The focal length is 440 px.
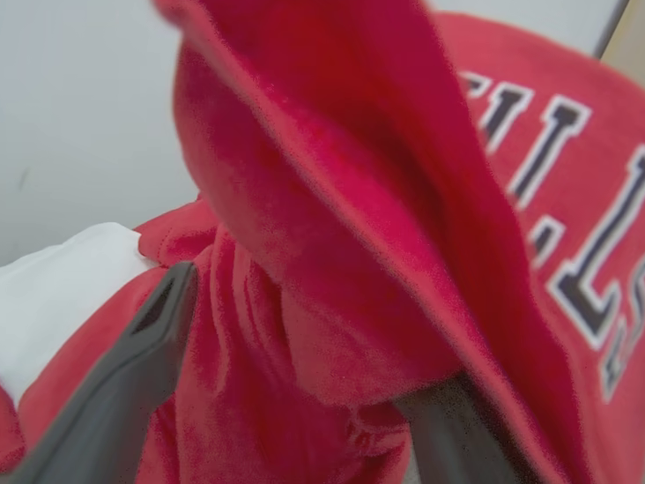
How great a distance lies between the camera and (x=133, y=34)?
30.0 centimetres

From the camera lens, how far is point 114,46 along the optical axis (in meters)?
0.296

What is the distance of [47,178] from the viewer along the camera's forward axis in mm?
314

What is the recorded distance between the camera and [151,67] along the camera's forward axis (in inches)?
12.74

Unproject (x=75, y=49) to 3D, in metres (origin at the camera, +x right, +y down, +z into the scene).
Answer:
(-0.171, -0.133, 0.280)

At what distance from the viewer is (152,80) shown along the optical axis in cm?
32.9

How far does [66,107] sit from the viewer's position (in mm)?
295

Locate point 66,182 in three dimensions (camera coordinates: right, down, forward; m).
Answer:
(-0.208, -0.048, 0.328)

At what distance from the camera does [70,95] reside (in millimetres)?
294

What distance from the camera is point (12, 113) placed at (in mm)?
274

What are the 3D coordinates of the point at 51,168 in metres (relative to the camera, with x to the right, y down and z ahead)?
(-0.210, -0.057, 0.312)

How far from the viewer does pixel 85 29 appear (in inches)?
10.91
